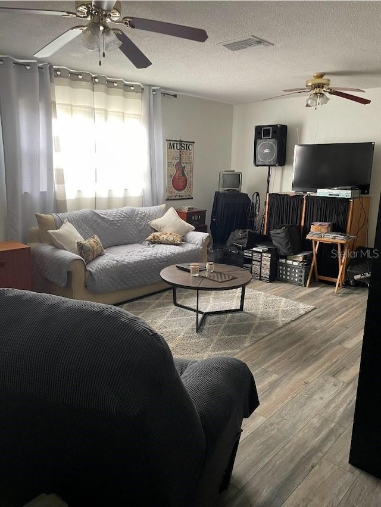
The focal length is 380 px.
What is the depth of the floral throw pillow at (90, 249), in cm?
369.7
